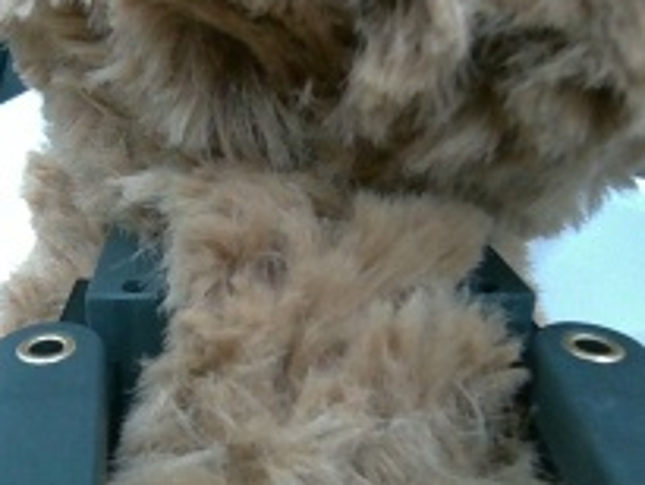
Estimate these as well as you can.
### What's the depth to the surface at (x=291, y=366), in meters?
0.074

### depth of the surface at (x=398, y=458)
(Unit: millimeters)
71

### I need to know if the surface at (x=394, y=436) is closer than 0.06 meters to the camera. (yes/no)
no

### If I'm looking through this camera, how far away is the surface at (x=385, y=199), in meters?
0.083

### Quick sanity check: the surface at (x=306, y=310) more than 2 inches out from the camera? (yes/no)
yes

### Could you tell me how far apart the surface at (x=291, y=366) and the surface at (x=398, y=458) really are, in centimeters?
1.5

